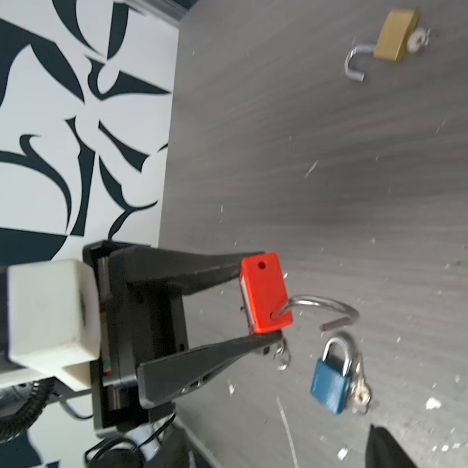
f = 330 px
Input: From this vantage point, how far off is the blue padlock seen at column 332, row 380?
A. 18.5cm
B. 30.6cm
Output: B.
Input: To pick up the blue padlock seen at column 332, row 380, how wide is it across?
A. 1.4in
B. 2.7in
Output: A.
